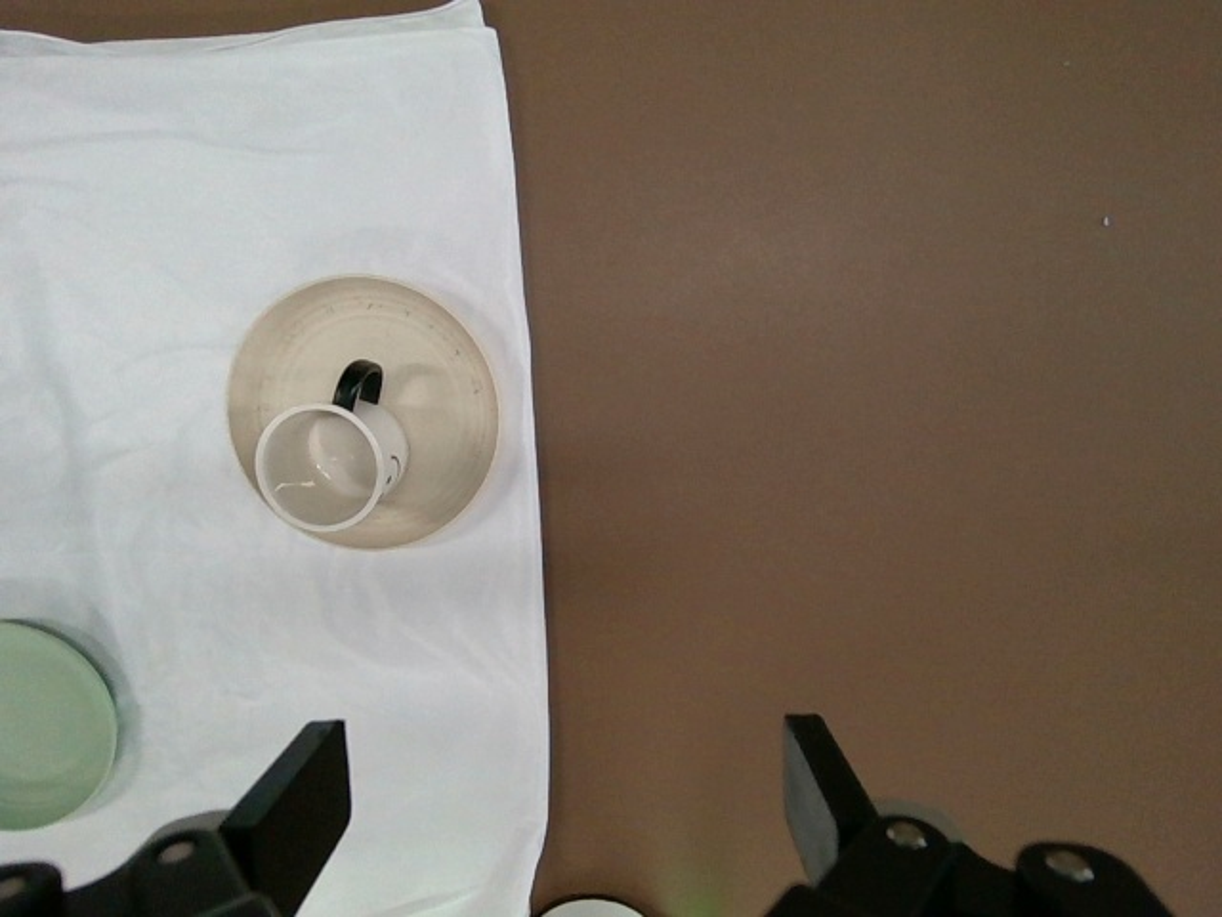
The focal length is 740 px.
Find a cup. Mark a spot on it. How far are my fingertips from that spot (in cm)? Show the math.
Where the fingertips would meet: at (567, 730), depth ~ 16.4 cm
Cup: at (329, 459), depth ~ 63.5 cm
Forward = object depth - fingertip depth = 63.5 - 16.4 = 47.1 cm
Right of the fingertips ~ -23.6 cm
Down from the fingertips ~ -6.2 cm
Straight-line distance = sqrt(forward**2 + right**2 + down**2) = sqrt(47.1**2 + (-23.6)**2 + (-6.2)**2) = 53.0 cm
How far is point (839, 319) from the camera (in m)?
0.62
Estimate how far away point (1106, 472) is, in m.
0.63
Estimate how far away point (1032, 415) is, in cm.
62.5
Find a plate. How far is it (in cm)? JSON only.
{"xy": [58, 705], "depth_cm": 67.3}
